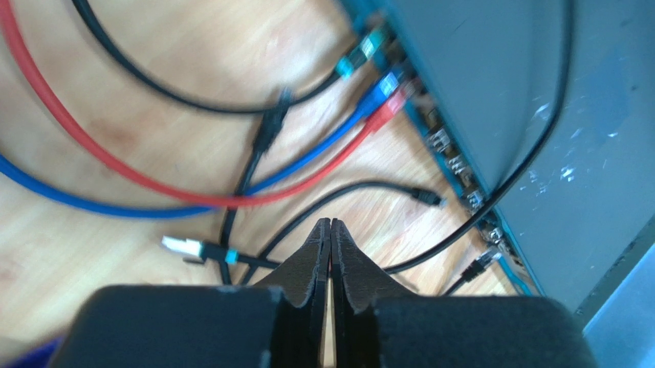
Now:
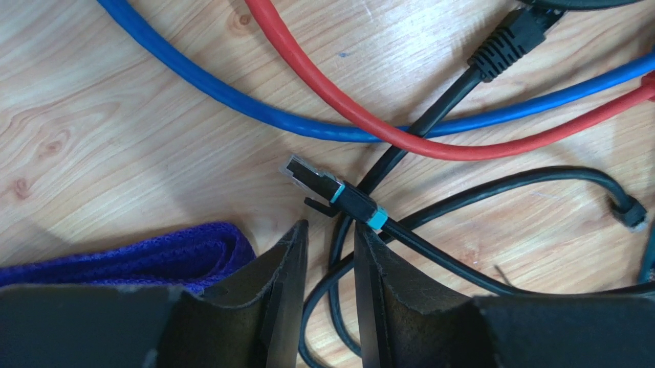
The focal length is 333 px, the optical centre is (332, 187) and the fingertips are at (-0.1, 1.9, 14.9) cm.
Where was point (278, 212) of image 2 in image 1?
[173, 272]
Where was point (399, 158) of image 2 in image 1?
[234, 213]
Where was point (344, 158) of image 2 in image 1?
[204, 224]
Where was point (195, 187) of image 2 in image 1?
[110, 271]
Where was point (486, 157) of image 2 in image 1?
[297, 192]
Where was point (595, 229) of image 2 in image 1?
[419, 215]
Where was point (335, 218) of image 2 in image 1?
[211, 264]
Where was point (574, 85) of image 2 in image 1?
[326, 138]
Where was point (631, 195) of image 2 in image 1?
[422, 186]
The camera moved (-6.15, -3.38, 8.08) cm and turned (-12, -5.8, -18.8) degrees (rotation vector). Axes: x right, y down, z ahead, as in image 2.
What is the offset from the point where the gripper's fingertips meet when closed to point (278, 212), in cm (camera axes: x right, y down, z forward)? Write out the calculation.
Match in image 1: (173, 272)
Lens distortion: small
With the camera's turn undone = (173, 272) rotated by (12, 5.8, 18.8) degrees = (208, 153)
Parallax in x = 208 - 278 = -70 px
Pixels from centre = 208 - 332 = -124 px
Depth = (focal length * move right - pixels from centre * move ahead) / parallax = (333 * (-6.15) - (-124) * 8.08) / (-70) = (-2047.95 - (-1001.92)) / (-70) = -1046.03 / (-70) = 14.9 cm
Right of the camera = (x - centre x) * depth / focal length = (278 - 332) * 14.9 / 333 = -2.4 cm
Down from the camera = (y - centre y) * depth / focal length = (212 - 187) * 14.9 / 333 = 1.1 cm
Offset = (right, down, depth) - fingertips = (-2.4, 1.1, 14.9) - (-0.1, 1.9, 14.9) = (-2.3, -0.8, 0.0) cm
Would the fingertips close on that exact spot? maybe
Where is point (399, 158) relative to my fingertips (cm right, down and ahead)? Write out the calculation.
Match in image 1: (234, 213)
Lens distortion: small
With the camera's turn undone = (234, 213) rotated by (12, 5.8, 18.8) degrees = (276, 117)
Parallax in x = 276 - 399 = -123 px
Pixels from centre = 276 - 332 = -56 px
Depth = (focal length * move right - pixels from centre * move ahead) / parallax = (333 * (-6.15) - (-56) * 8.08) / (-123) = (-2047.95 - (-452.48)) / (-123) = -1595.47 / (-123) = 13.0 cm
Right of the camera = (x - centre x) * depth / focal length = (399 - 332) * 13.0 / 333 = 2.6 cm
Down from the camera = (y - centre y) * depth / focal length = (158 - 187) * 13.0 / 333 = -1.1 cm
Offset = (right, down, depth) - fingertips = (2.6, -1.1, 13.0) - (-0.1, 1.9, 14.9) = (2.7, -3.0, -1.9) cm
Would the fingertips close on that exact spot? no
